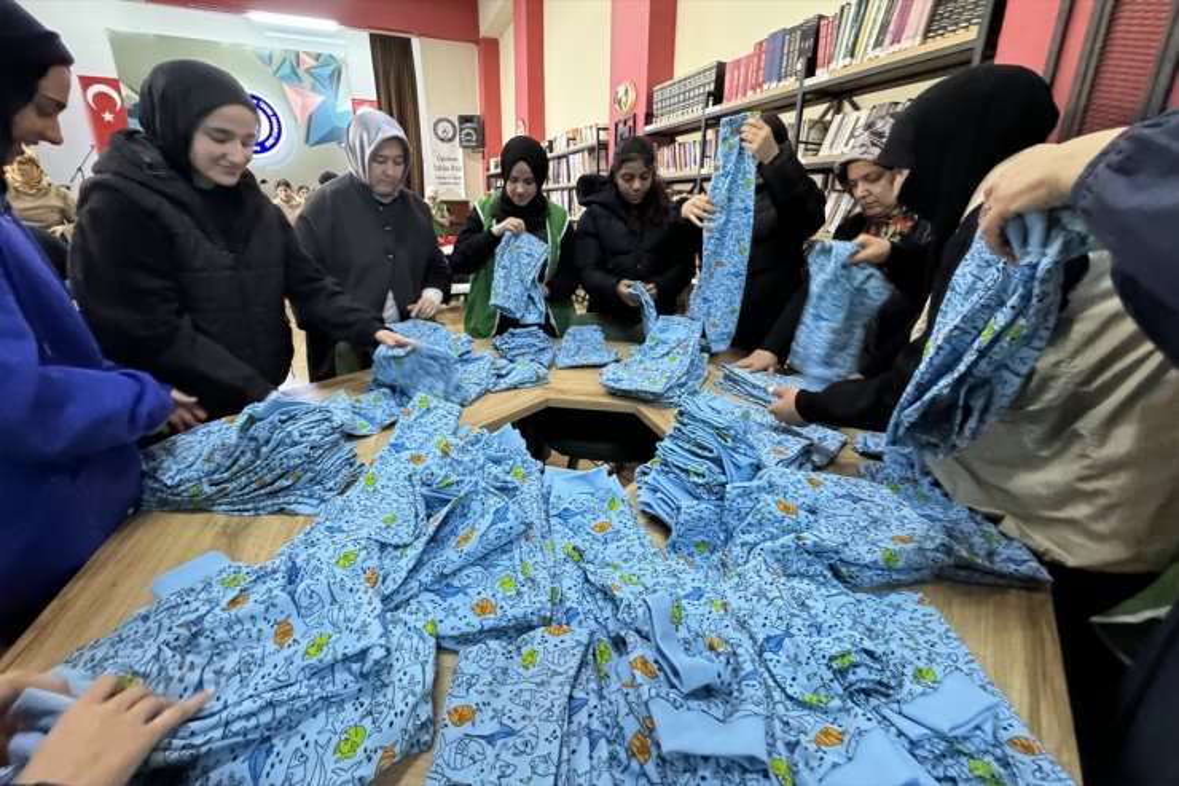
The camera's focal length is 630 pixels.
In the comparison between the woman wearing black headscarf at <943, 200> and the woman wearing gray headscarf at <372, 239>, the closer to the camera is the woman wearing black headscarf.
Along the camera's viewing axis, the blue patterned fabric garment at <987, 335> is 0.92 metres out.
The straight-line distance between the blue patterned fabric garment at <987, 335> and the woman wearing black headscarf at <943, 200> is 0.51 metres.
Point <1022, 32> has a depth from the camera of 1.84 metres.
